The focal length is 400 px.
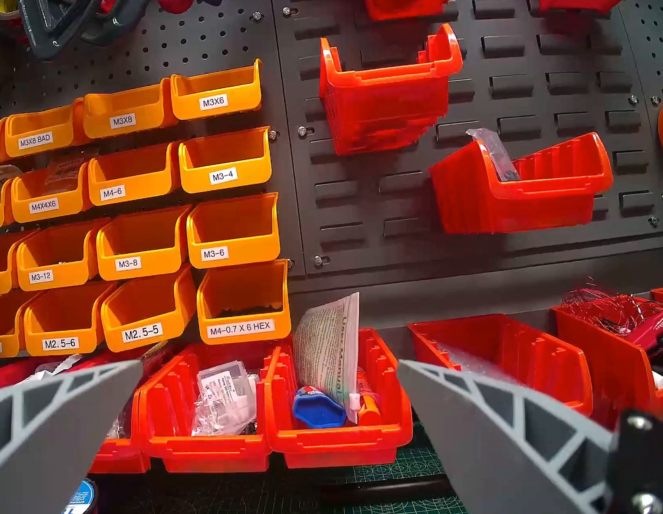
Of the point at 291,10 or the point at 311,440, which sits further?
the point at 291,10

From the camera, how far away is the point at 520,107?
0.46 metres

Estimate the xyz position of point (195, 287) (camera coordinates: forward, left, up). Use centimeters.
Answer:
(42.1, 14.8, -3.5)

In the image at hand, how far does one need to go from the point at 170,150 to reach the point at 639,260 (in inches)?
22.37

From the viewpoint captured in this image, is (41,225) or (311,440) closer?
(311,440)

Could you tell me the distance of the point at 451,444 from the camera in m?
0.09

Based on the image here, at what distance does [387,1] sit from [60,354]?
514mm

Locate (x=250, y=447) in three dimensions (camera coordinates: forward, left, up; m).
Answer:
(0.271, 0.055, -0.138)

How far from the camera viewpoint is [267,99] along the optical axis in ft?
1.48

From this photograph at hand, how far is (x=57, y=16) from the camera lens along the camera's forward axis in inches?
12.10

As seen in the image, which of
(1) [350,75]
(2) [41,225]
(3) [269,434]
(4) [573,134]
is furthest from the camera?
(4) [573,134]

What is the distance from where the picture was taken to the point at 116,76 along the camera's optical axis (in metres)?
0.45

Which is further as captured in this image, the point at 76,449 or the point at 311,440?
the point at 311,440

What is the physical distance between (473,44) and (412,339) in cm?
35.0

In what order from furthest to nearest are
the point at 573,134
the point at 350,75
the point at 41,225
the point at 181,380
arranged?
the point at 573,134, the point at 41,225, the point at 181,380, the point at 350,75

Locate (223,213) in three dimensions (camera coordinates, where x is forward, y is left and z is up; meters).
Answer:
(0.430, 0.118, 0.049)

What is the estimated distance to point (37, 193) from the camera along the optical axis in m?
0.40

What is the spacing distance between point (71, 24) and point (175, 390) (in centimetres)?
34.2

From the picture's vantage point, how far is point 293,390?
334 millimetres

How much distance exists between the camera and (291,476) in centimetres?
41.2

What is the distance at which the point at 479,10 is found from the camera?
1.507 feet

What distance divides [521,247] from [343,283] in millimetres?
206

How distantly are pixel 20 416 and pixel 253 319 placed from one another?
1.027 ft
